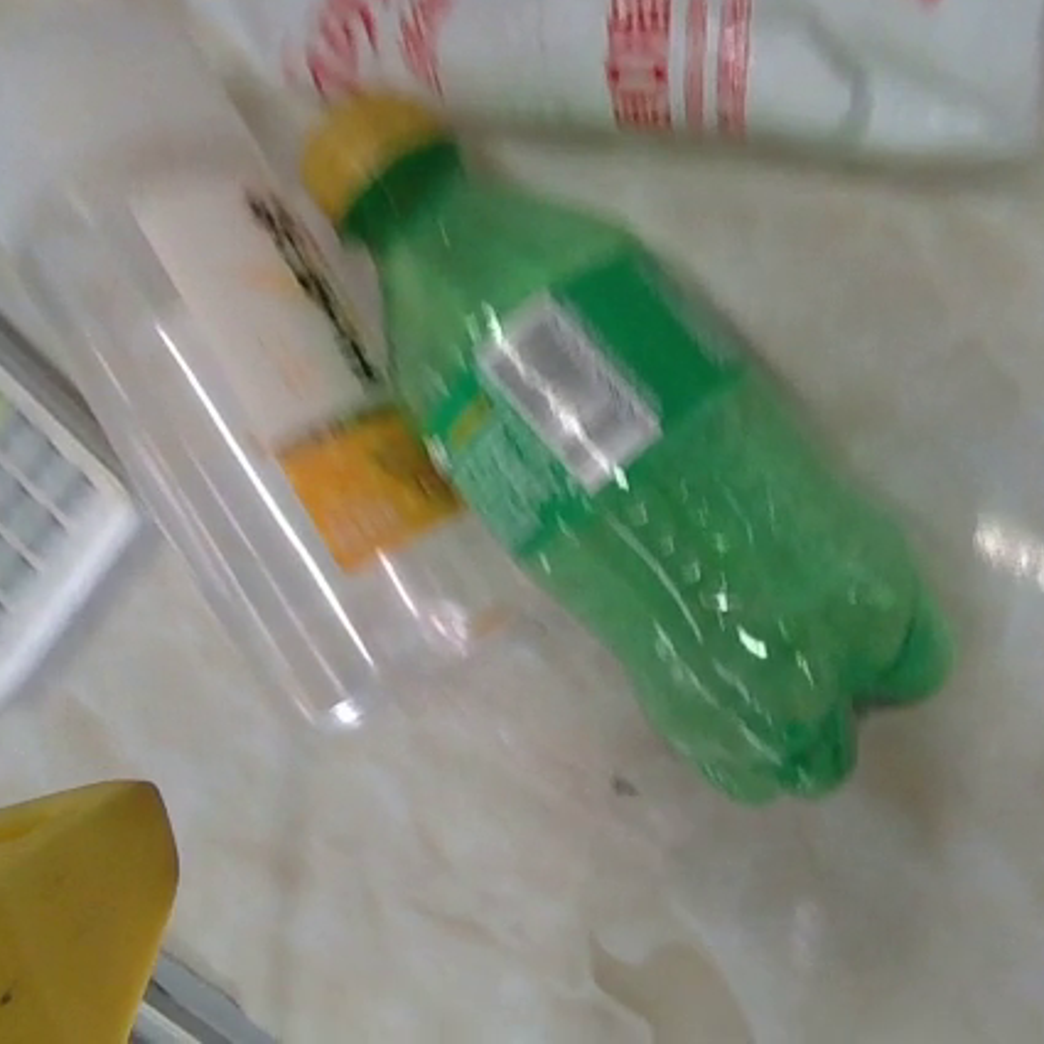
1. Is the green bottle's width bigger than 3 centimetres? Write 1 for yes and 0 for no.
1
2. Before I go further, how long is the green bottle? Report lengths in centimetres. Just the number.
15.5
